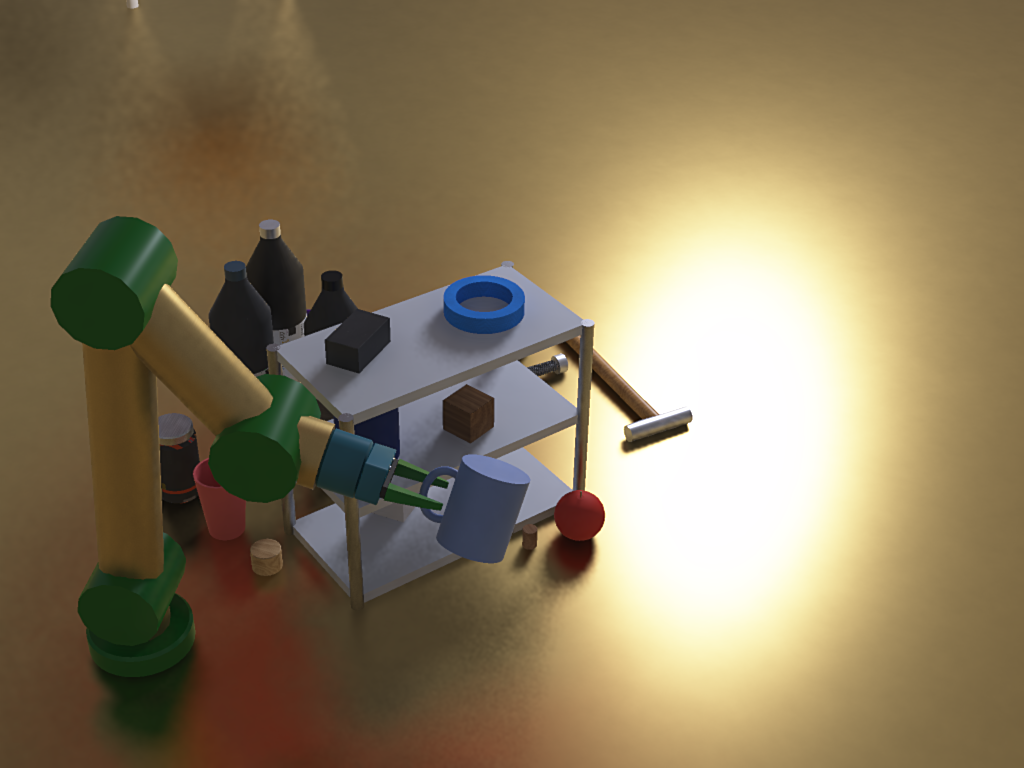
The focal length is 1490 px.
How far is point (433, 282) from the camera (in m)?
2.645
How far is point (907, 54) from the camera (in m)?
3.509
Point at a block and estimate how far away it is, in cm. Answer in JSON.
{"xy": [468, 413], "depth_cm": 197.3}
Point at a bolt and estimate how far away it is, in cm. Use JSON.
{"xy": [551, 366], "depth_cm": 240.2}
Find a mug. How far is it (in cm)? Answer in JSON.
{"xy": [479, 507], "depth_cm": 166.9}
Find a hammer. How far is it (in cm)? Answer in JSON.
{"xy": [636, 401], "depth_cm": 232.2}
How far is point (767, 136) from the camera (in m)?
3.142
